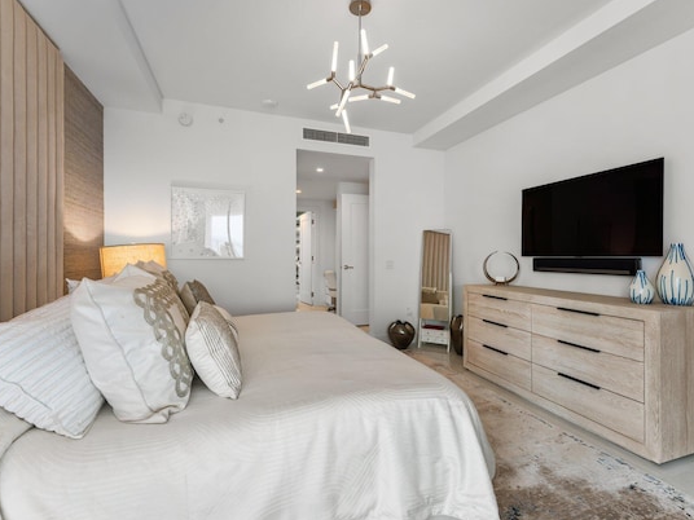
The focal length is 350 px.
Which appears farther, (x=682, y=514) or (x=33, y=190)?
(x=33, y=190)

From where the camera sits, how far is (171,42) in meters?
2.60

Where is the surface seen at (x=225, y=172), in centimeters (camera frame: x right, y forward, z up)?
(-126, 371, 91)

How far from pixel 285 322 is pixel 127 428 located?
147cm

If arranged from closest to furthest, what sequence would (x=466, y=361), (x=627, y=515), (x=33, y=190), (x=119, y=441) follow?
(x=119, y=441) → (x=627, y=515) → (x=33, y=190) → (x=466, y=361)

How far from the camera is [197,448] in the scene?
99cm

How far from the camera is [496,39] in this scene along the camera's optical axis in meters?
2.50

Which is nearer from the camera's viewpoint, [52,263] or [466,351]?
[52,263]

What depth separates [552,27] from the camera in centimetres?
237

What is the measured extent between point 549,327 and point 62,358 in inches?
108

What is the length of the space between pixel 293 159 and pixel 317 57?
1.31 metres

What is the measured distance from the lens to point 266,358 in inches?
65.1

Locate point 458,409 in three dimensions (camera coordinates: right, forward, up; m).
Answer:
(0.41, 1.26, -0.54)

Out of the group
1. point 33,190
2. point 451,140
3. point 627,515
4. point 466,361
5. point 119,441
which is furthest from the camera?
point 451,140

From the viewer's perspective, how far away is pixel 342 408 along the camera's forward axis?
115 cm

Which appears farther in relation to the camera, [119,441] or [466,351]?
[466,351]

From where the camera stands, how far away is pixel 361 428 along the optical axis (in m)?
1.14

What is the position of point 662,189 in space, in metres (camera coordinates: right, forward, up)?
(2.00, 2.19, 0.45)

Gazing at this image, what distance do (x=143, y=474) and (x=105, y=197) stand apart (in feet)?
10.4

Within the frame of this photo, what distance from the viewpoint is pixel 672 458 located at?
1.86 meters

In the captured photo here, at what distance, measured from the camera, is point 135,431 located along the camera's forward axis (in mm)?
1029

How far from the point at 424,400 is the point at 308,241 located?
7.04m

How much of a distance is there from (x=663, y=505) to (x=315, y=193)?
6237mm
